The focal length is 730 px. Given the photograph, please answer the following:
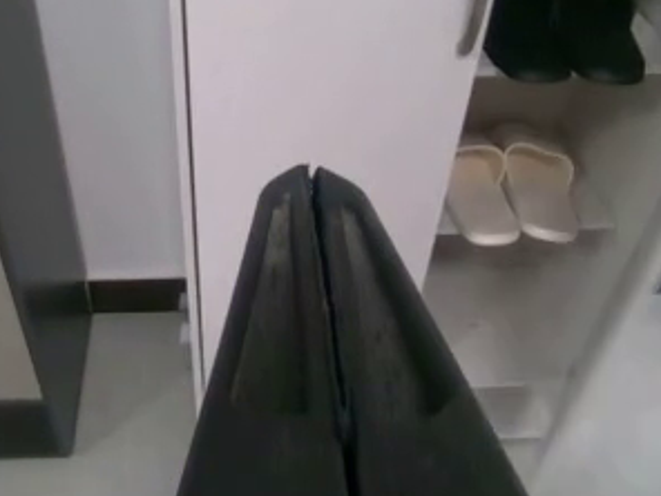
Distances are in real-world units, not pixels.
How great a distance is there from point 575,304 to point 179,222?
60.8 centimetres

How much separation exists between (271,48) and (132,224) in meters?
0.575

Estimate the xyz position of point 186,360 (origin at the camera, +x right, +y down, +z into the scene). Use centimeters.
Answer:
(-23.9, 18.5, 118.9)

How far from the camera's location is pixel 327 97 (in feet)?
2.408

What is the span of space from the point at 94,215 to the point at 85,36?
32.3 centimetres

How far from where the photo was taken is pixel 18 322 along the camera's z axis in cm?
85.9

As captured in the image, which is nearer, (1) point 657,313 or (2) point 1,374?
(2) point 1,374

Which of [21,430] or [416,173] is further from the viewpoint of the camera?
[21,430]

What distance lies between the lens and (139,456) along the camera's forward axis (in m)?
1.079

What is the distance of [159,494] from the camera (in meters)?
1.044

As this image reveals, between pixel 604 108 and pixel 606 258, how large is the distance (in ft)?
0.658

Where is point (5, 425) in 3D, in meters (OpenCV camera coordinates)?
(-0.463, 0.253, 1.000)

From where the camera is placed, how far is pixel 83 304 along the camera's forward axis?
1182 mm

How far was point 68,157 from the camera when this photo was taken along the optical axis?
1.056m

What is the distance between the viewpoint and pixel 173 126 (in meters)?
1.042

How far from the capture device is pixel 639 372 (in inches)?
52.13

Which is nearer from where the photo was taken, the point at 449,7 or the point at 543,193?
the point at 449,7

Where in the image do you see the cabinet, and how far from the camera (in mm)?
[347,36], 688 mm
